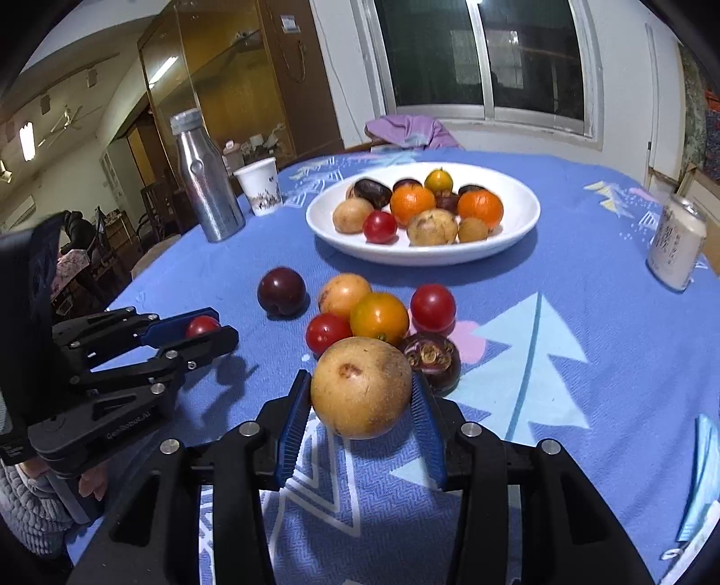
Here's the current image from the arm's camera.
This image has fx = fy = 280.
Input: Would a gripper nudging the plate at (521, 204) straight to the image's closest side edge push it right or left?
Output: right
Input: Does the paper cup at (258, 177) miss out on being the more distant of it and the round tan fruit at (361, 389) from the lens?
Output: no
